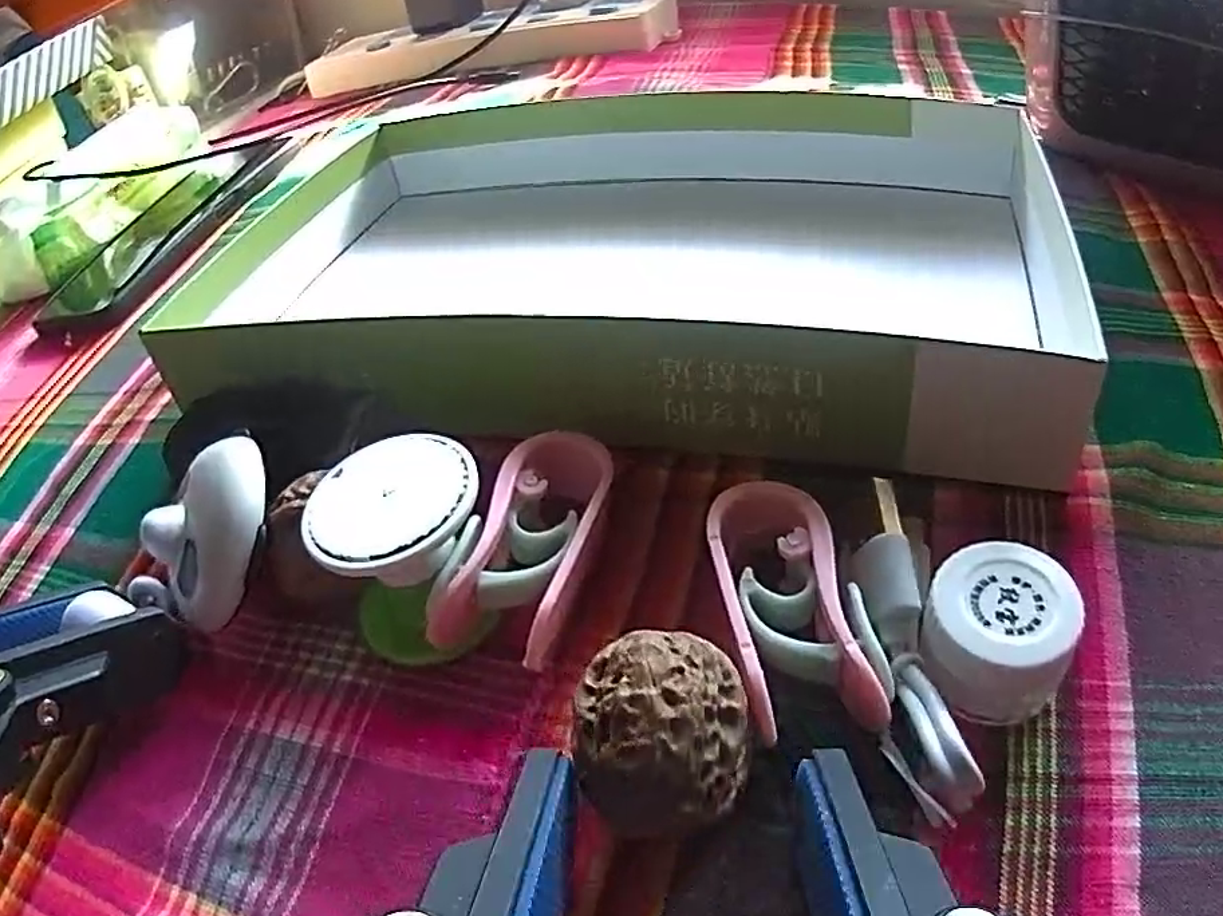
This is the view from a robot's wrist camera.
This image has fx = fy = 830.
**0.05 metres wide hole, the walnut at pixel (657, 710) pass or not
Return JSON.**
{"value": true}

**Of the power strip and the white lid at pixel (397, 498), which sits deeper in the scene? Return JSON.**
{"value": "power strip"}

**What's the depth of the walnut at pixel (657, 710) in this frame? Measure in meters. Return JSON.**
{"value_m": 0.113}

